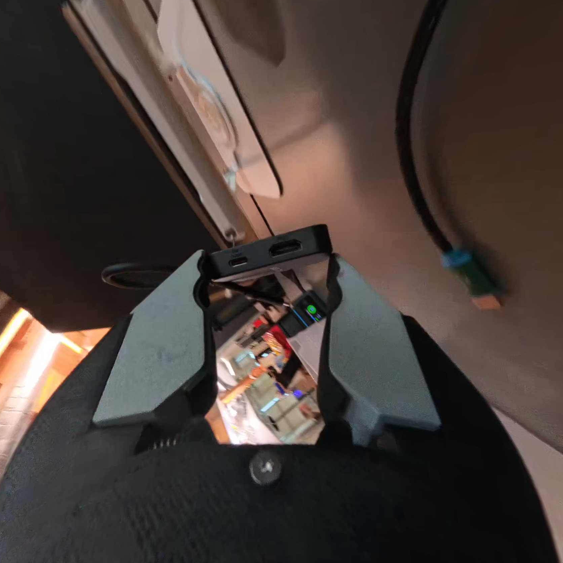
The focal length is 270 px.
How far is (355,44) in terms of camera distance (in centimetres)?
14.3

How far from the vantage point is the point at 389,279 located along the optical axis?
10.44 inches

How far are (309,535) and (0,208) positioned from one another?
0.413 m

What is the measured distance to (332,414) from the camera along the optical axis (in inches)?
2.93

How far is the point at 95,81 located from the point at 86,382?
9.60 inches

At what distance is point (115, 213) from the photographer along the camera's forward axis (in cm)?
26.6

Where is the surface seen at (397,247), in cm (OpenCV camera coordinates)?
(9.3, -2.8, 22.3)

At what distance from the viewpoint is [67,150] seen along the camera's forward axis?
0.761ft

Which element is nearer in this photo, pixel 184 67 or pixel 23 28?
pixel 23 28

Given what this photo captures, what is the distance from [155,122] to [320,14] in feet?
0.450

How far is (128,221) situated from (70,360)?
15.024 ft

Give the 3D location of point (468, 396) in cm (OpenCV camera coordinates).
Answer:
(4.5, 2.8, 6.9)

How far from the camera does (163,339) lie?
8.0 cm

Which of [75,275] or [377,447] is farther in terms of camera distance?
[75,275]

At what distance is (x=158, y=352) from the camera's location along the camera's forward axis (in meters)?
0.075

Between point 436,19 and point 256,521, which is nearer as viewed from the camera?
point 256,521

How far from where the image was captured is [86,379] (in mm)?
68

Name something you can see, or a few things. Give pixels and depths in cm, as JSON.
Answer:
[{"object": "desk", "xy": [382, 131], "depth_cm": 16.3}, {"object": "small black switch", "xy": [271, 250], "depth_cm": 12.5}]
